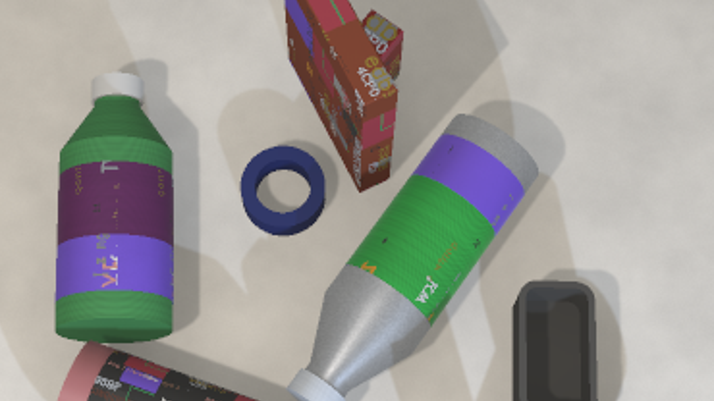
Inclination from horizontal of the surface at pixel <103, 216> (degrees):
4
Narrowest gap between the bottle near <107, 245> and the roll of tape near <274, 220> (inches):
1.5
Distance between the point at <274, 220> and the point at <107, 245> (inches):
4.0
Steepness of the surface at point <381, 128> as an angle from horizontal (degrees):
90
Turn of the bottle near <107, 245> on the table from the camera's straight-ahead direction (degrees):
5
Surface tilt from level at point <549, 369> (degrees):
0
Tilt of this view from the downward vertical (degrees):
17
